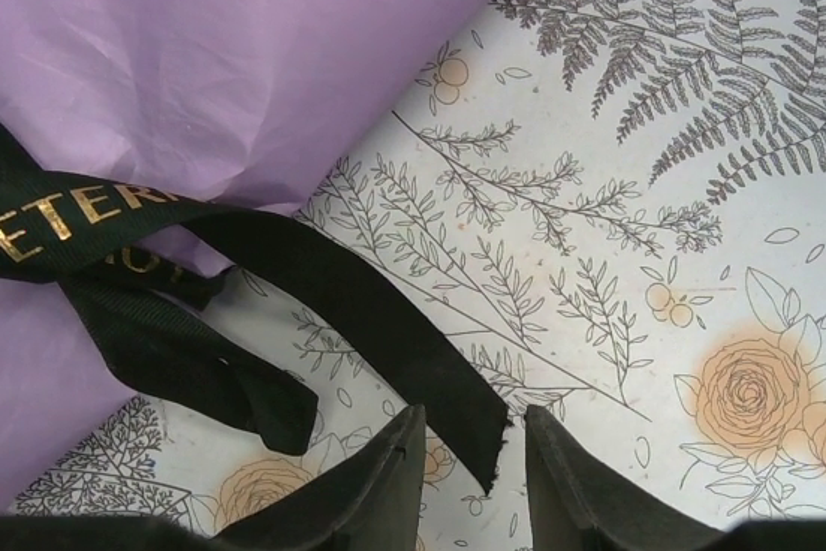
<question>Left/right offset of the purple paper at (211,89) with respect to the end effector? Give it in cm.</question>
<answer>Approximately 6.3 centimetres left.</answer>
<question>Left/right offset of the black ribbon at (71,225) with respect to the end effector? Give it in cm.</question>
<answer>Approximately 8.5 centimetres left.</answer>
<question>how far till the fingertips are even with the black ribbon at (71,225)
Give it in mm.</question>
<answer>Roughly 16 millimetres.</answer>
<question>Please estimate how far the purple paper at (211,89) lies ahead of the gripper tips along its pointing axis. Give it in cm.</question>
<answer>Something like 5.6 centimetres.</answer>
